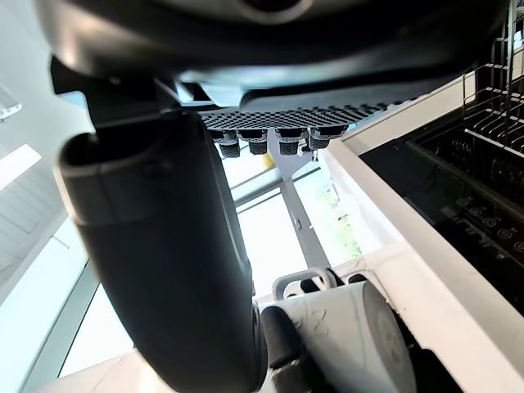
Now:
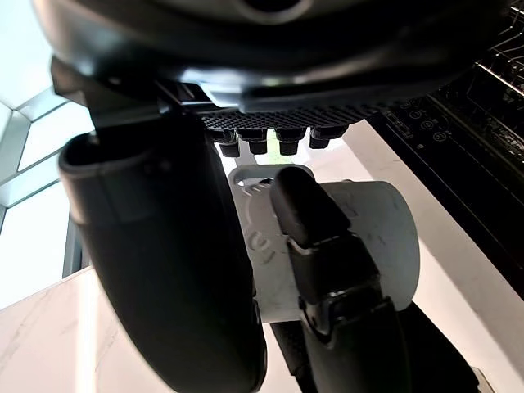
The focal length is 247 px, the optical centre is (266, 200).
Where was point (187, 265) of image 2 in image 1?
on the gripper
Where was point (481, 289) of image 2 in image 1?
out of view
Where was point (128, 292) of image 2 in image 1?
on the gripper
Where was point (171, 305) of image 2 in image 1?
on the gripper
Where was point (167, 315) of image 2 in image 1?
on the gripper
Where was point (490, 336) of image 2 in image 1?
out of view
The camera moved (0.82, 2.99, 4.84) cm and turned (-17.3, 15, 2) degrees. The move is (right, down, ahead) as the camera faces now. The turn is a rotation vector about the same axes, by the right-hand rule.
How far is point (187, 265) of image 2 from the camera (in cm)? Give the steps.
In image 1: it moves with the camera, so can't triangulate
Estimated depth ≈ 5.4 cm
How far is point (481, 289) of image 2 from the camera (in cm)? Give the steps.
In image 1: out of view, so can't triangulate
Estimated depth ≈ 21.2 cm
